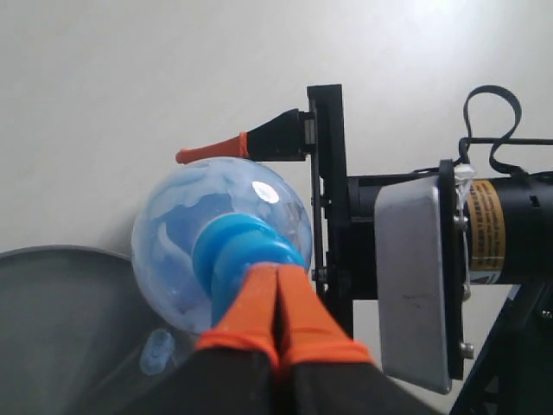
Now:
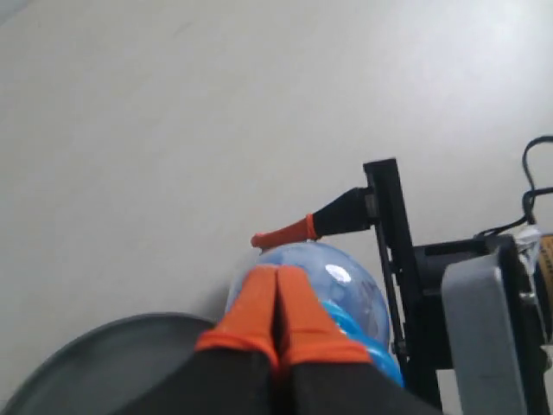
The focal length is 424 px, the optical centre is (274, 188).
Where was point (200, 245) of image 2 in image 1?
[110, 169]
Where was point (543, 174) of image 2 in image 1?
[479, 120]
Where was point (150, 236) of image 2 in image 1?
[46, 153]
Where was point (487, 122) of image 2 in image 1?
[436, 59]
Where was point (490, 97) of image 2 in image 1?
[442, 31]
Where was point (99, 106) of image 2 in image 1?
out of view
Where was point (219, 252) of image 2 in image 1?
[133, 179]
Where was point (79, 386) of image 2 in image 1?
out of view
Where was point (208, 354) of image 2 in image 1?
on the gripper
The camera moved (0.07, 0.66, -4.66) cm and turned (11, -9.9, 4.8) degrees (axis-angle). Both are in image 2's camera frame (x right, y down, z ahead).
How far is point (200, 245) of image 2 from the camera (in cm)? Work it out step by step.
Match in image 1: (110, 169)
Lens distortion: small
With the camera's turn undone = (110, 169) rotated by (-11, 9.9, -4.8) degrees = (191, 260)
Shift in y = 260 − 245 = 15 px
Pixels from centre = 260 − 188 = 72 px
Depth = (focal length × move down − pixels from centre × move ahead) ÷ shift = (424 × 0.66 − 72 × (-4.66)) ÷ 15 = (279.84 − (-335.52)) ÷ 15 = 615.36 ÷ 15 = 41.0 cm
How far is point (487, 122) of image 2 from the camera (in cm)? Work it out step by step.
Match in image 1: (436, 59)
Lens distortion: small
With the camera's turn undone = (436, 59) rotated by (-11, 9.9, -4.8) degrees = (509, 121)
Shift in x = 509 − 487 = 22 px
Pixels from centre = 509 − 274 = 235 px
Depth = (focal length × move right − pixels from centre × move ahead) ÷ shift = (424 × 0.07 − 235 × (-4.66)) ÷ 22 = (29.68 − (-1095.1)) ÷ 22 = 1124.78 ÷ 22 = 51.1 cm
